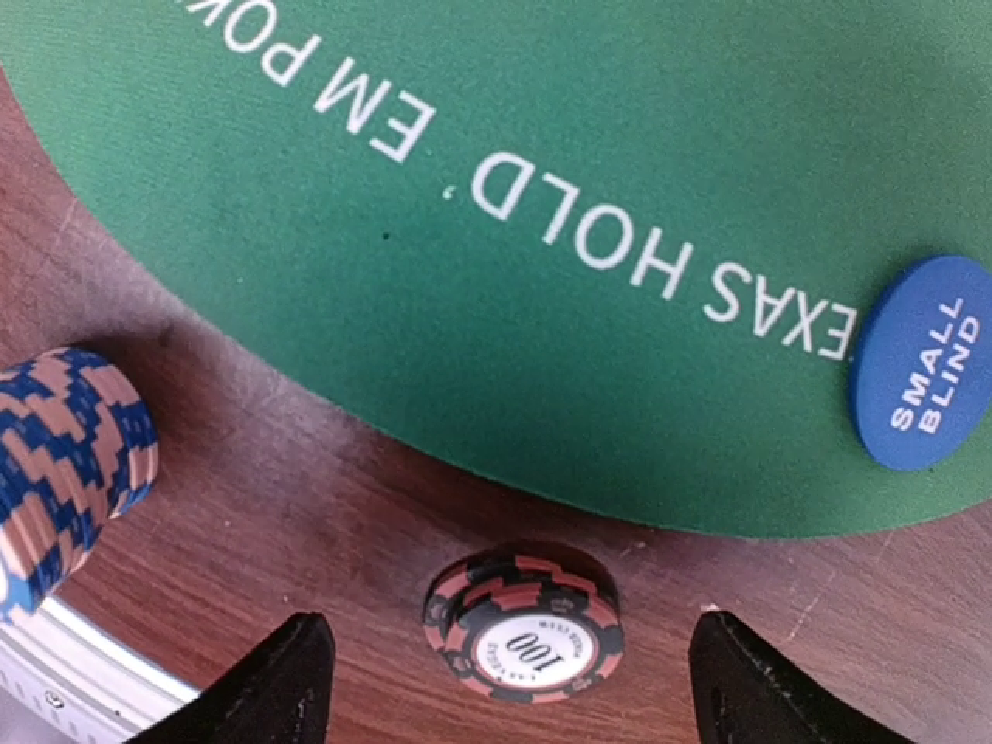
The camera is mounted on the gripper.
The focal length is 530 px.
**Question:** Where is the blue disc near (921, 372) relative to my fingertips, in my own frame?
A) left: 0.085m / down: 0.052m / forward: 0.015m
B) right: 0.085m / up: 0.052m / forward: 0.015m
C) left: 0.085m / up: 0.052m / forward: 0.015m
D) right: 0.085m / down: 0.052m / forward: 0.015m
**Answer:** B)

